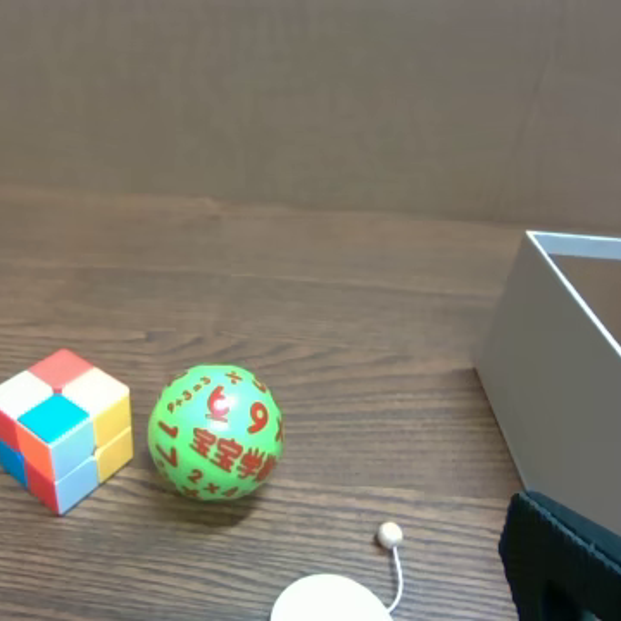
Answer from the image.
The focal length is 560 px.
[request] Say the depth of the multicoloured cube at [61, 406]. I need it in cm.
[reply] It's roughly 26.1cm from the lens.
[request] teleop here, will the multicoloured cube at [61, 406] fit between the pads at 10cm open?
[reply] Yes
